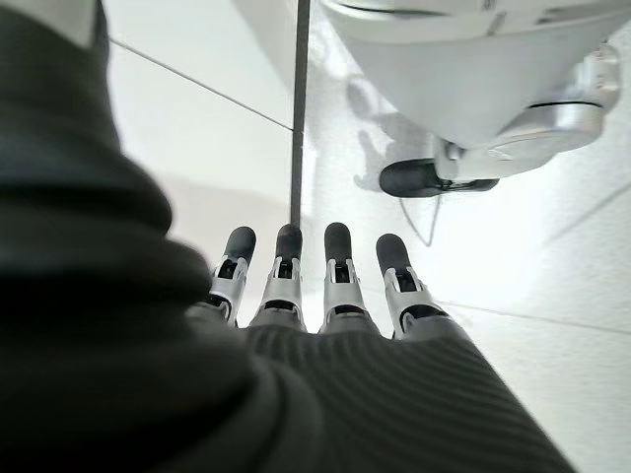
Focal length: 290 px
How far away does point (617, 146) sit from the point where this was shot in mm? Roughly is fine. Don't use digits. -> Three hundred seventy-two millimetres.
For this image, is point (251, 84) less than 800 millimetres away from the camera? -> Yes.
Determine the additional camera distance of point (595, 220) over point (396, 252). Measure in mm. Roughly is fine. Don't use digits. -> Two hundred sixty-five millimetres.
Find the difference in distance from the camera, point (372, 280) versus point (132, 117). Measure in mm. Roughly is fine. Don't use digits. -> Two hundred seventy-three millimetres.
